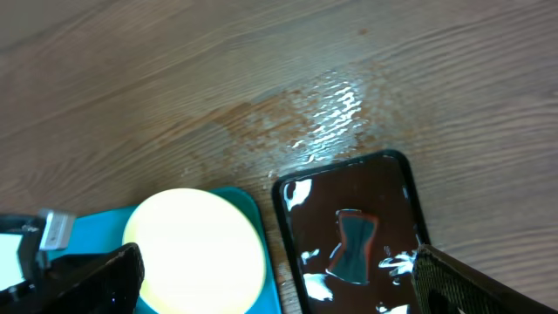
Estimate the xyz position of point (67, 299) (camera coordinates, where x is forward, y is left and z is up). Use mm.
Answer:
(63, 47, -32)

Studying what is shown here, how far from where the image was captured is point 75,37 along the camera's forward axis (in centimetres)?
52.7

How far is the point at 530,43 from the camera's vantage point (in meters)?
0.36

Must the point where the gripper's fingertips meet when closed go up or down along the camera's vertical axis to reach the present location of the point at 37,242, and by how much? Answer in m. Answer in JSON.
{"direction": "down", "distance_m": 0.051}

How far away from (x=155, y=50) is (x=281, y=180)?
0.32m

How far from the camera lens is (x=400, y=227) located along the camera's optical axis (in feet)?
1.27

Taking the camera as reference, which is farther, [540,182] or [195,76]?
[195,76]

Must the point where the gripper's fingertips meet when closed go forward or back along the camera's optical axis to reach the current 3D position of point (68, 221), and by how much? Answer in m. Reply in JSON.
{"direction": "forward", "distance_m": 0.198}

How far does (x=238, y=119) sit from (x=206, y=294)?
10.14 inches

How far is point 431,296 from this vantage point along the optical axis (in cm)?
8.5

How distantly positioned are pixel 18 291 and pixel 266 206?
292 mm

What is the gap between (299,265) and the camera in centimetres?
42.0

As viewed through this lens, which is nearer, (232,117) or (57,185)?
(232,117)

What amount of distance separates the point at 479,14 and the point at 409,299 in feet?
1.31

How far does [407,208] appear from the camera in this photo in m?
0.39

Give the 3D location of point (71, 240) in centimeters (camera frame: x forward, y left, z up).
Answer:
(51.7, 38.0, -15.6)

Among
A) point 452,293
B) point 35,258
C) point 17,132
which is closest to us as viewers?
point 452,293

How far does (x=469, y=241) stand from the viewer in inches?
14.68

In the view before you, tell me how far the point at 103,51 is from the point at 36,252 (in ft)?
1.25

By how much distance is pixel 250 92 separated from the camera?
1.470ft

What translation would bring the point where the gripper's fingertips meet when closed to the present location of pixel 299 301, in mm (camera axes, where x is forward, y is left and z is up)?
(326, -34, -183)

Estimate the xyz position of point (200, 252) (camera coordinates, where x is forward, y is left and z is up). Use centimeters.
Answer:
(37.6, 10.2, -12.9)

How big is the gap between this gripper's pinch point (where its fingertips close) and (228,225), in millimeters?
275

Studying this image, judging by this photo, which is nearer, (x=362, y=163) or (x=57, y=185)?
(x=362, y=163)

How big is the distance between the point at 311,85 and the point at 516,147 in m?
0.28

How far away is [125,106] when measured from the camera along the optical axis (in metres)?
0.50

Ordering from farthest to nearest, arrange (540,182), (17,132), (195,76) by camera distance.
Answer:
(17,132) → (195,76) → (540,182)
